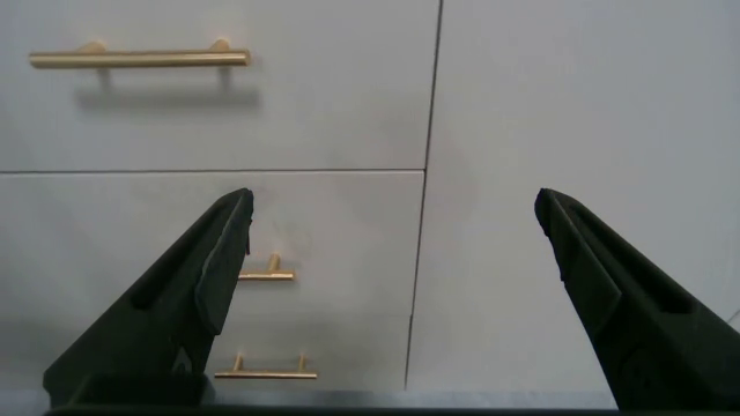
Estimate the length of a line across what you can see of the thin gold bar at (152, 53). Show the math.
Physical size ≈ 13.3 cm
Endpoints: (29, 56), (249, 52)
Size in the image = √((249 − 29)² + (56 − 52)²) = 220 px
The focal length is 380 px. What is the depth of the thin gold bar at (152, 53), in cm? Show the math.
Depth = focal length × physical size ÷ size in the image = 380 × 13.3 ÷ 220 = 23.0 cm
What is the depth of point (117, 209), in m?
0.353
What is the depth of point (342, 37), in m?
0.255
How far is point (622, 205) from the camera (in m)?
0.362
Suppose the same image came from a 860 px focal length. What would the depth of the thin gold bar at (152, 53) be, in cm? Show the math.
Depth = focal length × physical size ÷ size in the image = 860 × 13.3 ÷ 220 = 52.0 cm
